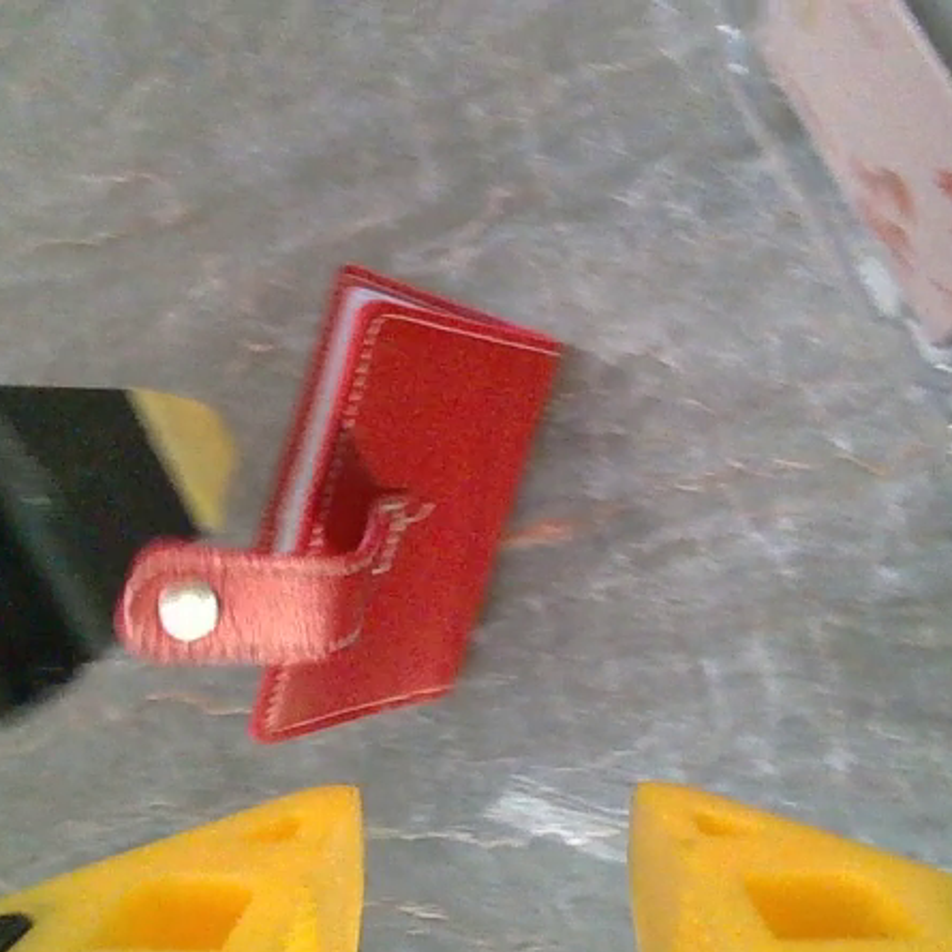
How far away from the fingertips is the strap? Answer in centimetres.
~6.2 cm
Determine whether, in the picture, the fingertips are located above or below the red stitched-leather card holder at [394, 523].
below
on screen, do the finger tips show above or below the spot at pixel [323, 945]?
above
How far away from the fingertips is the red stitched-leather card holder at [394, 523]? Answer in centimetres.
~9.9 cm
